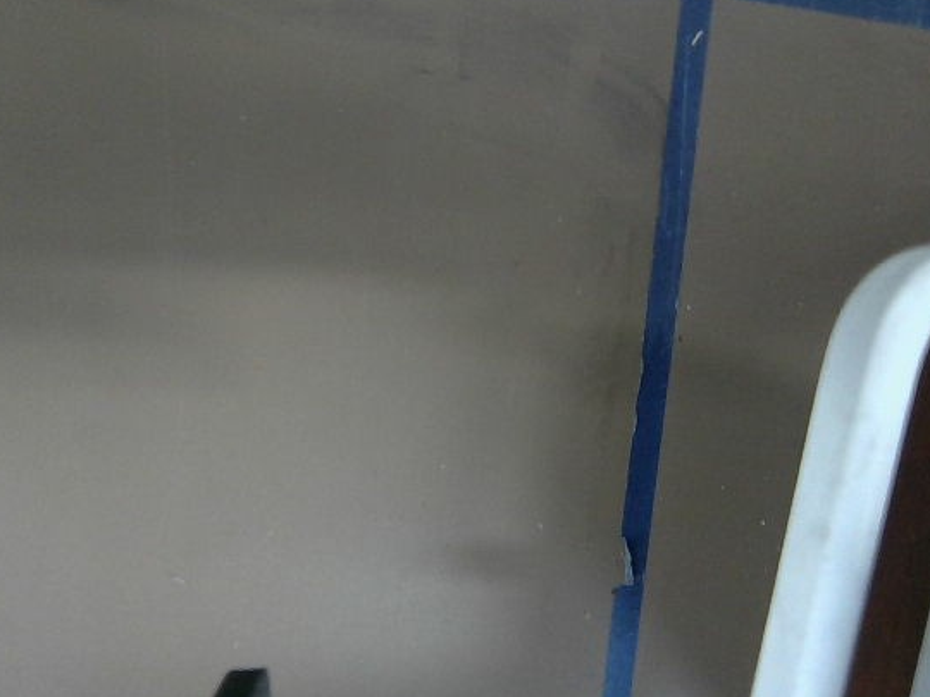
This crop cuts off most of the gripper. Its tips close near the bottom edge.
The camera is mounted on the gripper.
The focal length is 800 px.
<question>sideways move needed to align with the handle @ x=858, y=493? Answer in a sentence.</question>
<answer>The left/right displacement of the handle @ x=858, y=493 relative to the tool tip is 45 millimeters right.</answer>
